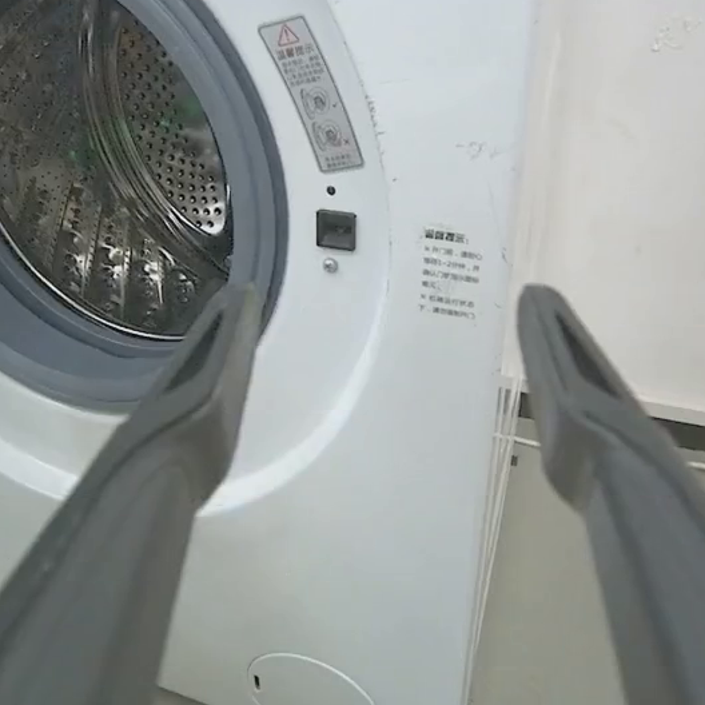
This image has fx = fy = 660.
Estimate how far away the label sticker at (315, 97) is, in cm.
32.6
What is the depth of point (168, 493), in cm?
7.7
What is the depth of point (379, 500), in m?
0.404
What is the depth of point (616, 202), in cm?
81.3
